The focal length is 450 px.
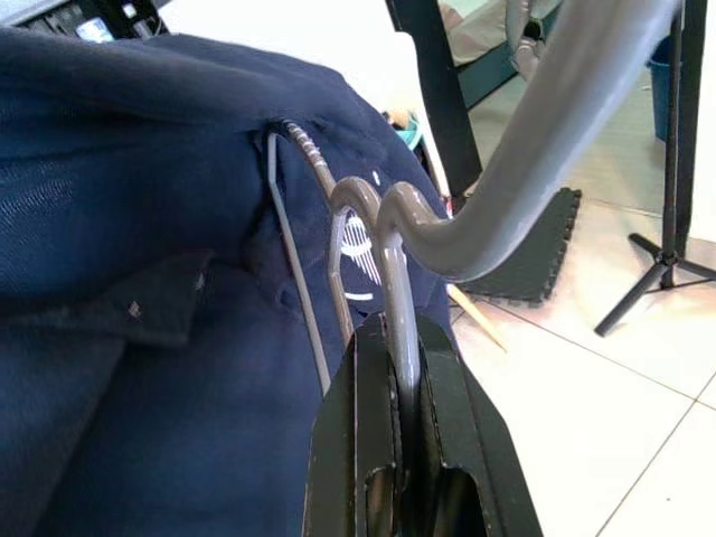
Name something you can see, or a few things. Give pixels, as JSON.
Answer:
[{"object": "grey hanger", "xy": [538, 144]}]

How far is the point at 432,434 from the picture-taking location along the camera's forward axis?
0.067 meters

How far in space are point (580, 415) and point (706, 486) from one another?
0.665 ft

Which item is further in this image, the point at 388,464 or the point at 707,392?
the point at 707,392

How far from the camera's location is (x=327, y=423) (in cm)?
7.0

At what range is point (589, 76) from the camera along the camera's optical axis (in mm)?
53

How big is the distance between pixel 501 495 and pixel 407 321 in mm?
30

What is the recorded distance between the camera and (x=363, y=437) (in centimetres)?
6.6

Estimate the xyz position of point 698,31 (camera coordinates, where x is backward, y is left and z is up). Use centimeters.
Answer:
(-71.8, -54.3, 36.6)

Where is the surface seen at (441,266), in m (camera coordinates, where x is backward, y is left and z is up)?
(-0.061, -0.011, -0.001)

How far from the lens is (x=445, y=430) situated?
67 millimetres

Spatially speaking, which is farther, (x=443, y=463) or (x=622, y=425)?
(x=622, y=425)

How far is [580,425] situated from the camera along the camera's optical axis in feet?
2.785

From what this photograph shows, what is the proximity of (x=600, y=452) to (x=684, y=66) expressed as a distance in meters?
0.687

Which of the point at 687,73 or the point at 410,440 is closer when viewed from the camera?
the point at 410,440

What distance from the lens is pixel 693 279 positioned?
0.924 m

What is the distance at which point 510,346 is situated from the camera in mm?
1015

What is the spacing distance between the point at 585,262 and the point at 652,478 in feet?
1.595
